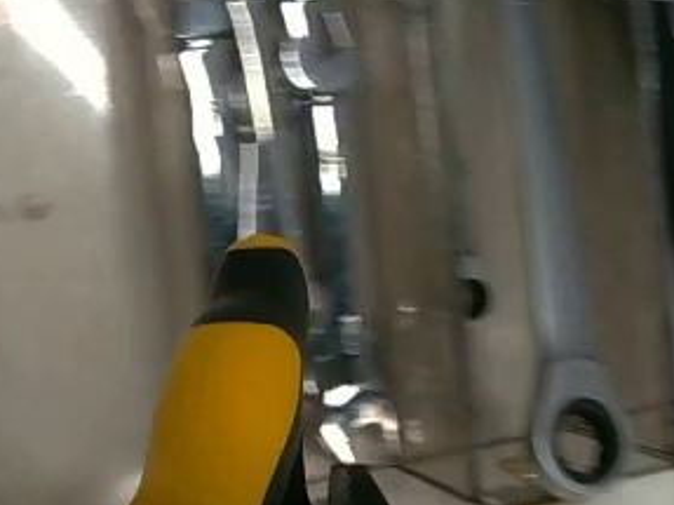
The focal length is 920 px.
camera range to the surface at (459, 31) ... 35.0 centimeters
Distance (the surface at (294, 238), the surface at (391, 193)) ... 4.4 centimeters
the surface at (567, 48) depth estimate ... 34.8 centimeters
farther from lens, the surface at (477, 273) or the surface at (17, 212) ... The surface at (477, 273)
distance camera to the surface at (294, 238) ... 31.8 centimeters
